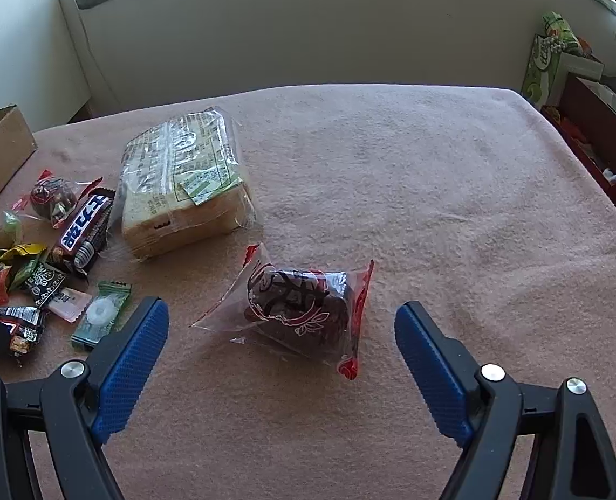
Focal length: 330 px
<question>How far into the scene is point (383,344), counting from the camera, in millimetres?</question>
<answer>149</answer>
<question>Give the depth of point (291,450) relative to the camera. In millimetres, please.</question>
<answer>120</answer>
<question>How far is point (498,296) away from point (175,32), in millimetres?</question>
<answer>752</answer>
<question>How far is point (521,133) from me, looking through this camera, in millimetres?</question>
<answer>251</answer>
